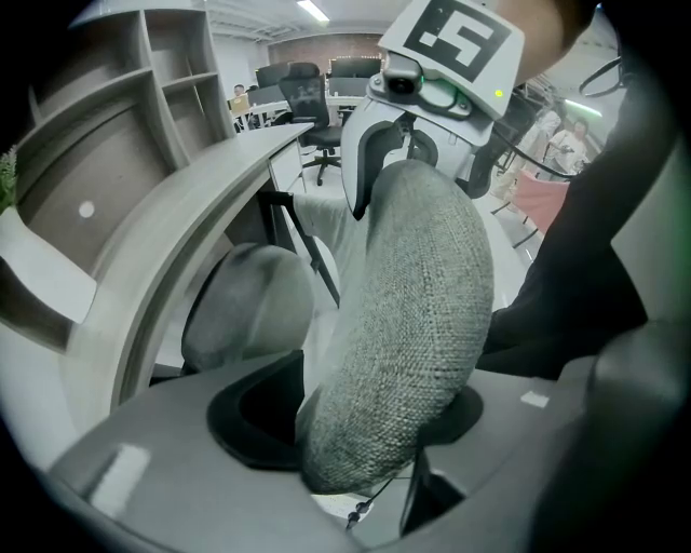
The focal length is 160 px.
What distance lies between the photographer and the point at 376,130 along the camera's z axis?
0.11 meters

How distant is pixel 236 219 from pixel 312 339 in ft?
2.18

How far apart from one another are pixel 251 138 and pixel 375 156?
22.80 inches

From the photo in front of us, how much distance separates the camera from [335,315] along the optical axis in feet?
2.82

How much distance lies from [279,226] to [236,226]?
8.84 inches

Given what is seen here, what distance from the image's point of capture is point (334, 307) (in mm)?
882

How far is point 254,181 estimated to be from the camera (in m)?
0.34

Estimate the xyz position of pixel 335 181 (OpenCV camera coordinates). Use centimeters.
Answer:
(-9.0, -97.5, 156.0)

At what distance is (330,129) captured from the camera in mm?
1362

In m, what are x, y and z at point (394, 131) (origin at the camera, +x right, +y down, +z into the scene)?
(0.047, -0.134, 0.118)

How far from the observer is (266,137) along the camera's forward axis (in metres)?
0.40

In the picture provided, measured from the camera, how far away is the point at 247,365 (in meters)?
0.06

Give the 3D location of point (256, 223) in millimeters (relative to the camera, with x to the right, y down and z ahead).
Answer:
(-347, -207, 585)

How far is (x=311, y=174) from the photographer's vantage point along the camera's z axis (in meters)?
1.65

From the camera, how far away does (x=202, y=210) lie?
0.643 ft

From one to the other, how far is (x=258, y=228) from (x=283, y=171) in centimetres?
25.7

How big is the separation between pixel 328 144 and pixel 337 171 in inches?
20.28
